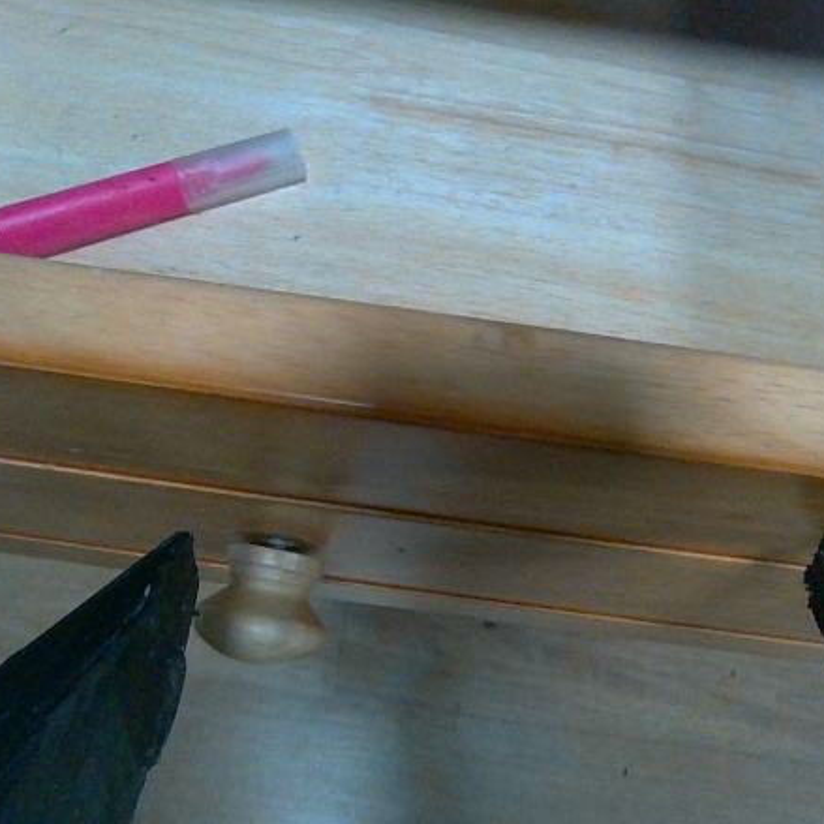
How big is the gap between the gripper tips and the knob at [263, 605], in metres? around 0.038 metres
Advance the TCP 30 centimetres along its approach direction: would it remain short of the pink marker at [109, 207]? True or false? false
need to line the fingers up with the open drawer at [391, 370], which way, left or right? left
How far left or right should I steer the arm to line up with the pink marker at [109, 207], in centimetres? left 9.1 centimetres
